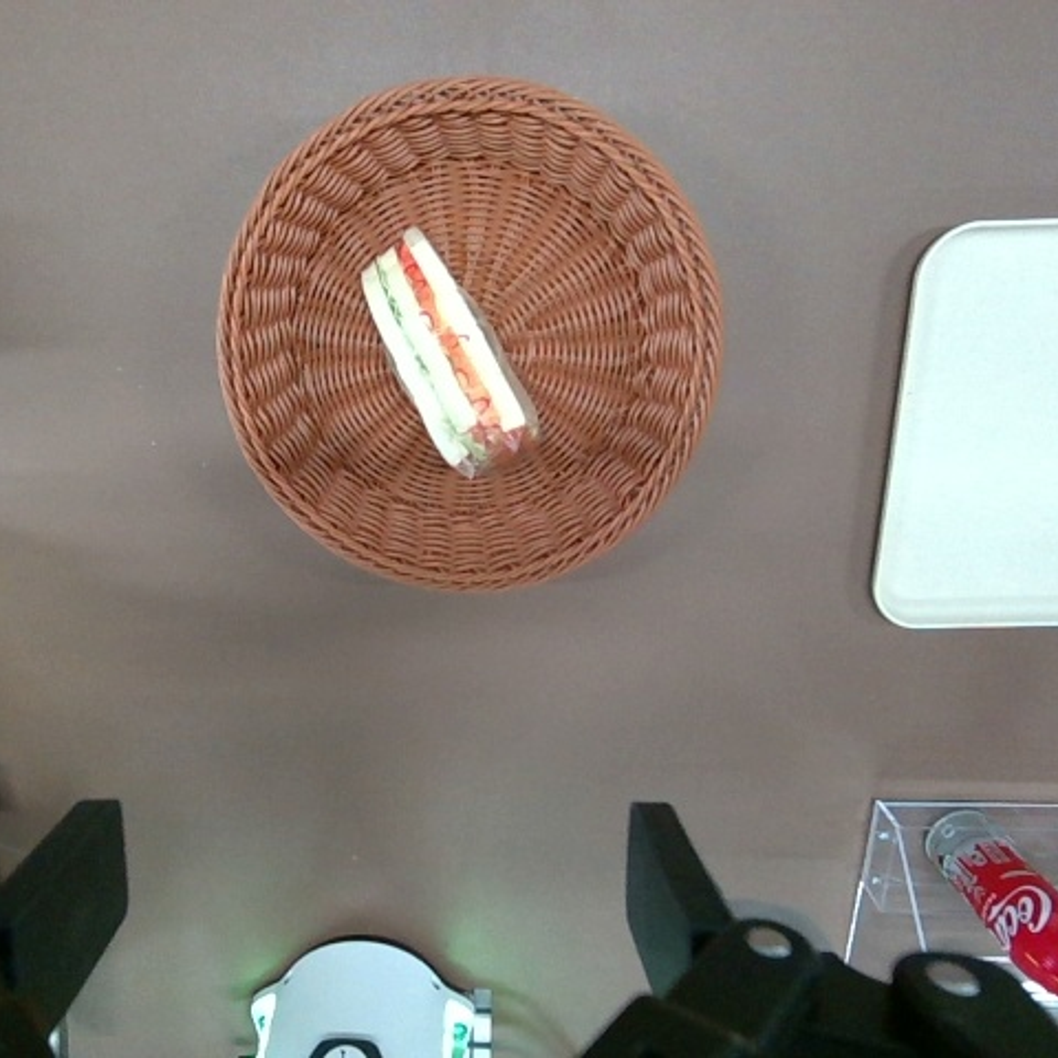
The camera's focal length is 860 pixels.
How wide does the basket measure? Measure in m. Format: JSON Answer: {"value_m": 0.291}
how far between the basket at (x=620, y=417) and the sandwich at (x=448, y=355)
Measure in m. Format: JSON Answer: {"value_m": 0.141}
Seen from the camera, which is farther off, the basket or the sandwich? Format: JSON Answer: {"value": "basket"}
